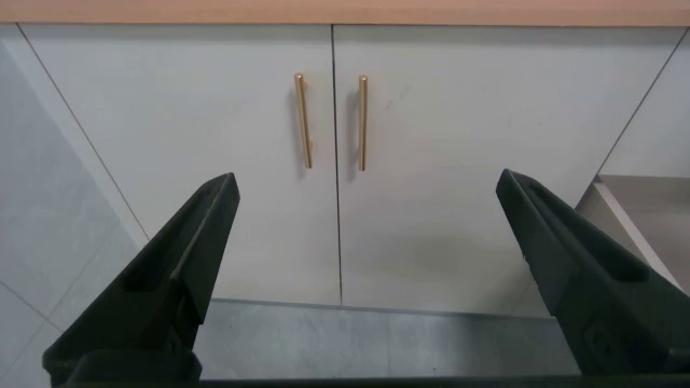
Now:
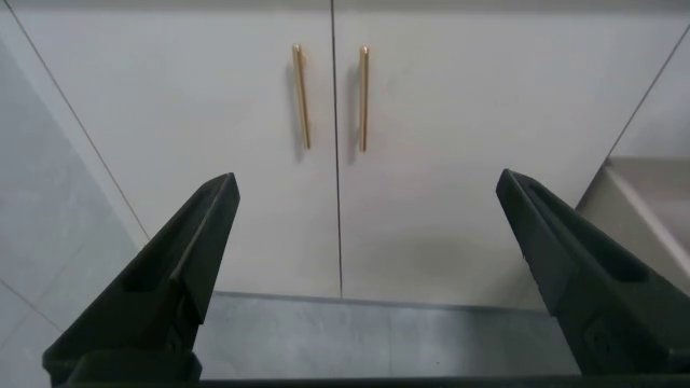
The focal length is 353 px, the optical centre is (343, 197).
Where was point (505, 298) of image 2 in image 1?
[500, 305]
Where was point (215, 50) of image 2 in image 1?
[220, 75]
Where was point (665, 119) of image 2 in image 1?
[651, 140]
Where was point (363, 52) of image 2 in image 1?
[362, 81]
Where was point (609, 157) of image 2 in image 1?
[599, 174]
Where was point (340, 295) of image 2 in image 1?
[340, 302]
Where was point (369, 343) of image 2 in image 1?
[368, 348]
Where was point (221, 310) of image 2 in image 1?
[224, 317]
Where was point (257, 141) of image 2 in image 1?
[260, 159]
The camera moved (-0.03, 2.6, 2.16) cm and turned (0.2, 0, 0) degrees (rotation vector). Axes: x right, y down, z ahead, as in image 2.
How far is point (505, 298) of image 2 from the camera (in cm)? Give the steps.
Match in image 1: (500, 305)
Lens distortion: small
Without the rotation = (500, 305) rotated by (-0.2, 0, 0) degrees = (500, 306)
Disparity in y = 306 − 298 = 8 px, too small to triangulate
Estimated depth ≈ 77.3 cm
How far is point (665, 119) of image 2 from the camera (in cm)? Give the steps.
Match in image 1: (651, 140)
Lens distortion: too large to triangulate
Estimated depth ≈ 46.0 cm
